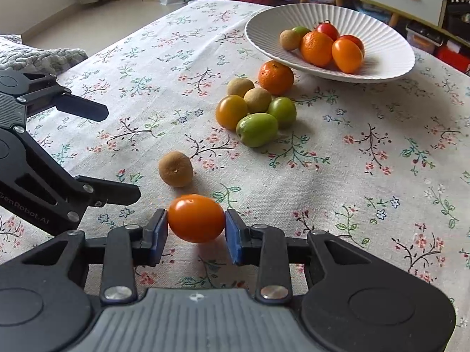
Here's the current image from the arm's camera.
How far from the camera would you say the floral tablecloth seen at 375,197 is? Round it.
Answer:
Close to 0.17 meters.
Report the depth value at the brown fruit seen at 175,169. Round it.
Answer:
It's 0.19 meters away.
